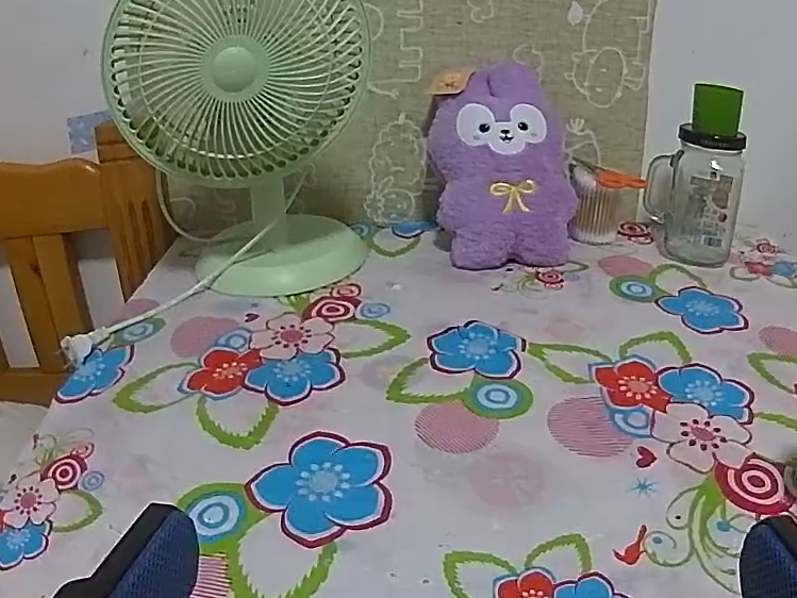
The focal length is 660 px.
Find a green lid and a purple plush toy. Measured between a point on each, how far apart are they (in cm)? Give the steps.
Green lid: at (718, 109), depth: about 59.5 cm
Purple plush toy: at (504, 170), depth: about 61.7 cm
Offset across the image: about 22.5 cm
Depth offset = 61.7 - 59.5 = 2.2 cm
Total distance = sqrt(offset across the image^2 + depth offset^2) = sqrt(22.5^2 + 2.2^2) = 22.6 cm
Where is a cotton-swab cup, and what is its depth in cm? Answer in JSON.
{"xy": [598, 208], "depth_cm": 68.5}
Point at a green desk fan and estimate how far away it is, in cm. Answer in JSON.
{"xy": [234, 111], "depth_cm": 46.0}
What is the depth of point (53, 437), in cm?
37.9
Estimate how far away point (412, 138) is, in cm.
71.4
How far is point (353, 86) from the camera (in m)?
0.50
